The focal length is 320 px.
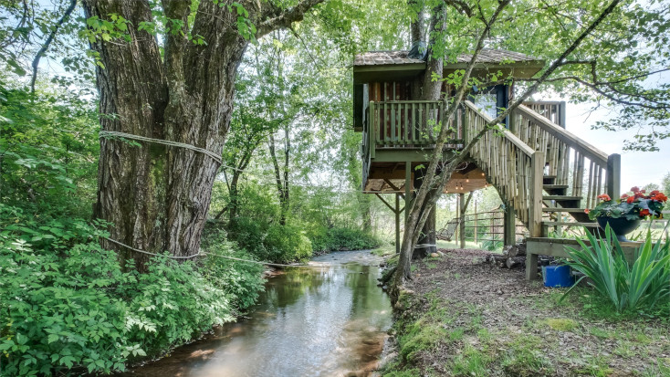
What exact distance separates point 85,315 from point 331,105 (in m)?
10.1

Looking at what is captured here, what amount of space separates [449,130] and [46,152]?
4595mm

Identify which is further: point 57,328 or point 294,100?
point 294,100

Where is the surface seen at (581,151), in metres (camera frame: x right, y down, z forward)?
(3.44, -0.52, 4.48)

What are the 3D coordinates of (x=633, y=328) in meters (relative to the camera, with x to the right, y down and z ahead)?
(2.07, 0.97, 2.24)

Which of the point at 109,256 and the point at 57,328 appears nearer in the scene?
the point at 57,328

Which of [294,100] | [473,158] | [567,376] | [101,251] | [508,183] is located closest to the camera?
[567,376]

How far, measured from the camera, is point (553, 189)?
518 centimetres

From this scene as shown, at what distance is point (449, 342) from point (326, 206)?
521 inches

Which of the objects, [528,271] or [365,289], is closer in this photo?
[528,271]

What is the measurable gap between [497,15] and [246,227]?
726cm

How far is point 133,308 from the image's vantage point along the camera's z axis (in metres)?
2.75

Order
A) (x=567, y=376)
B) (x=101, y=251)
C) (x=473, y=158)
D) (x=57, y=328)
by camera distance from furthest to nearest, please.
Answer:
(x=473, y=158), (x=101, y=251), (x=57, y=328), (x=567, y=376)

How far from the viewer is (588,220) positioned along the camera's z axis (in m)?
4.68

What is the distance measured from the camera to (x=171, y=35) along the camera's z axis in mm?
3355

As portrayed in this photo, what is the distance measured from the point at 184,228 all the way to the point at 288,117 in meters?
7.06

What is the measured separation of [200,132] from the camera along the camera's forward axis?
3.41 metres

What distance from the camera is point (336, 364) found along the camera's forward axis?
128 inches

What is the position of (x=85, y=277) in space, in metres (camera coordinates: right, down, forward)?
(-2.02, 0.73, 2.61)

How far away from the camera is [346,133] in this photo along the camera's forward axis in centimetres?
1612

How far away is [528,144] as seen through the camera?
6.52m

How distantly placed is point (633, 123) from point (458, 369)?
6830 mm

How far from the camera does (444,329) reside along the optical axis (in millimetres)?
2758
